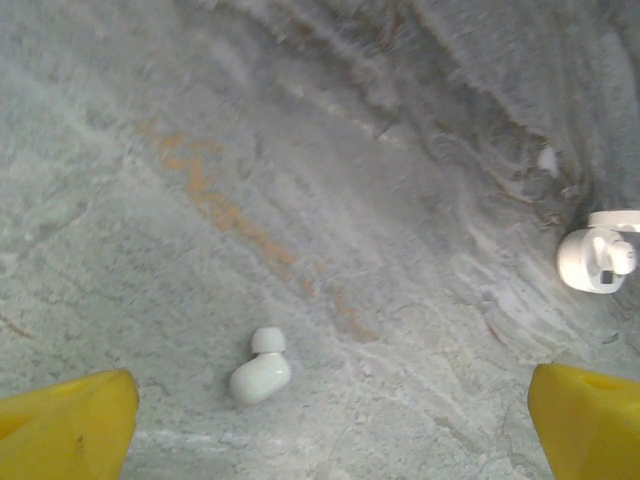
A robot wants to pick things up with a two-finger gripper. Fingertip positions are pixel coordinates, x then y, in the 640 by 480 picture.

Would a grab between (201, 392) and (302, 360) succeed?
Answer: Yes

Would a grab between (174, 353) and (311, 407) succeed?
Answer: Yes

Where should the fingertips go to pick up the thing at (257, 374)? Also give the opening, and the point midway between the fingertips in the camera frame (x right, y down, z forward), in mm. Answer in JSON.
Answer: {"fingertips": [[218, 337], [297, 386]], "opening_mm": 38, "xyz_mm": [-24, 45, 143]}

